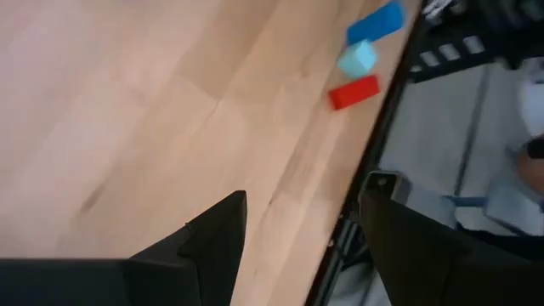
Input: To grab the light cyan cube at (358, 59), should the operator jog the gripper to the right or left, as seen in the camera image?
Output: Right
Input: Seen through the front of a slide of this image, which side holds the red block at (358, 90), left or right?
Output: Right
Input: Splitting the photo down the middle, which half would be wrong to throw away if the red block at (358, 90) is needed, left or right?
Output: Right
